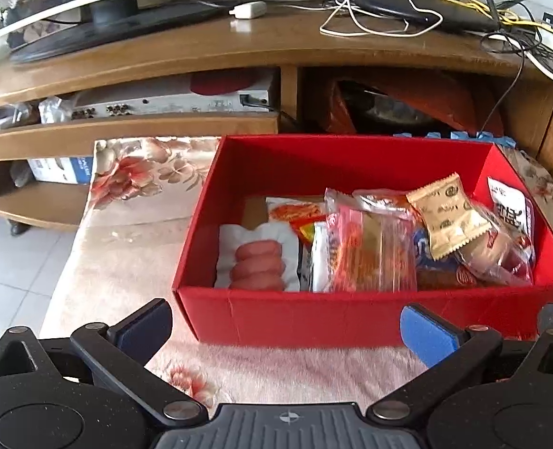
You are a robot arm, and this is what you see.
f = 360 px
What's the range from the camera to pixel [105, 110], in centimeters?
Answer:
46.5 cm.
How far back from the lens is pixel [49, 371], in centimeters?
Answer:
Roughly 6.6 cm from the viewpoint.
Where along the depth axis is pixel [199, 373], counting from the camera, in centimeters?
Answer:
It's about 23.3 cm away.
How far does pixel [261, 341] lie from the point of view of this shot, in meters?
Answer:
The depth is 0.238 m.
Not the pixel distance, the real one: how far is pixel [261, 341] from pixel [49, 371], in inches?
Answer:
I get 7.2 in.
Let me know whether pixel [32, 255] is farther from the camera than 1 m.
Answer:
No
